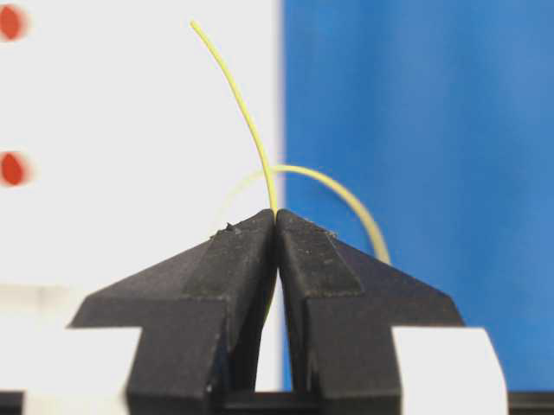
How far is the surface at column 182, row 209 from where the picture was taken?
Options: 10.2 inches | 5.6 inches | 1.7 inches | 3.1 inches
10.2 inches
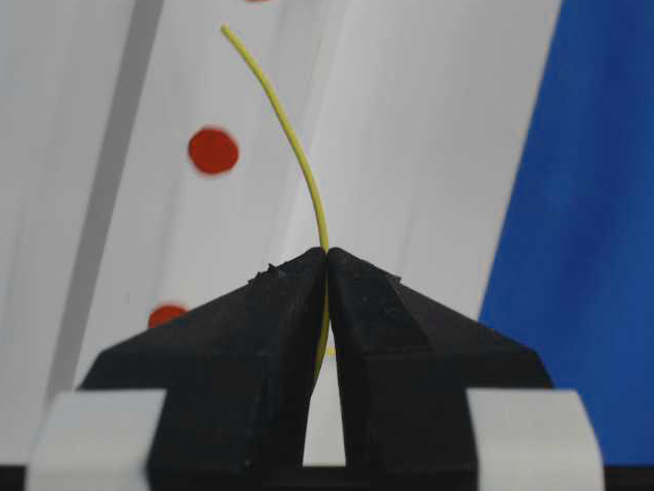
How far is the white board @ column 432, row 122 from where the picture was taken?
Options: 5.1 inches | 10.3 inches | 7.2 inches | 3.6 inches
10.3 inches
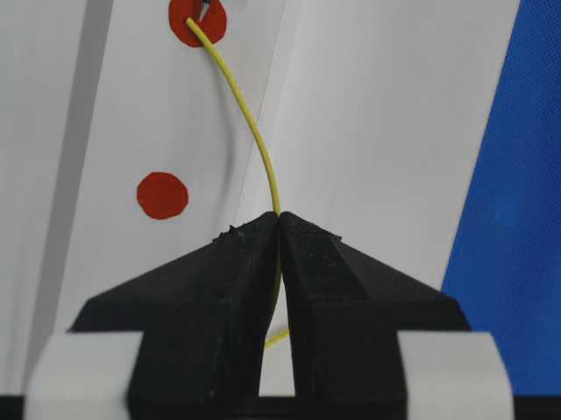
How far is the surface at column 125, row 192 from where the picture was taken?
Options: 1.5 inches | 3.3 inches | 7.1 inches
7.1 inches
